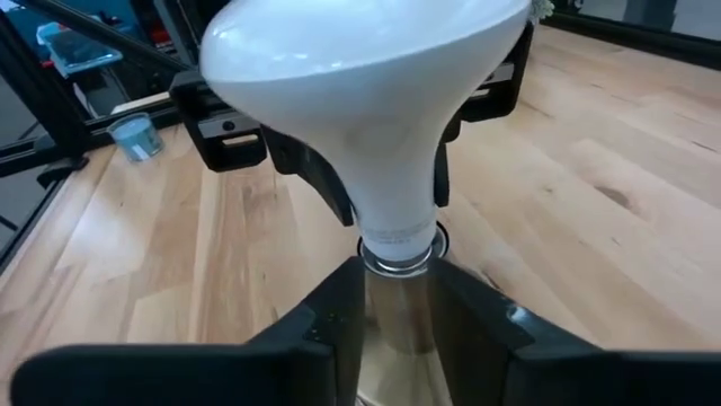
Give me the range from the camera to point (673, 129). 31.1 cm
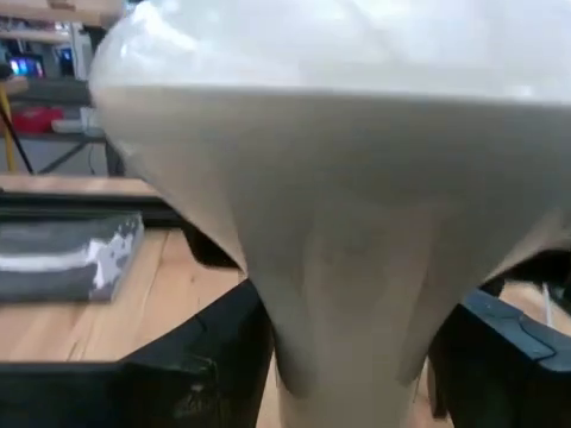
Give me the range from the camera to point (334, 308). 6.8 cm
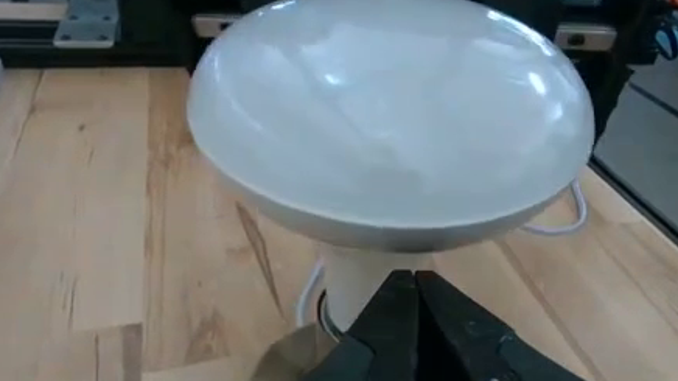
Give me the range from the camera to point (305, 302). 28.4 cm
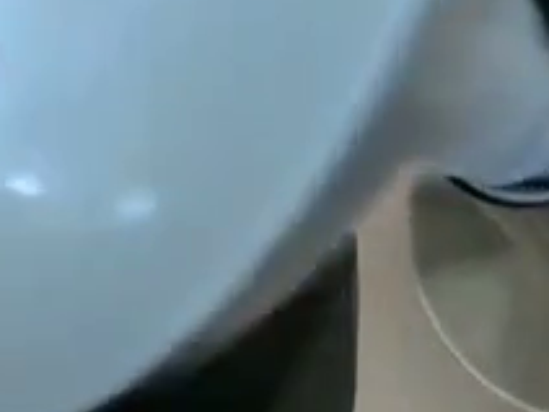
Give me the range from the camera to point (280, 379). 6.9 cm
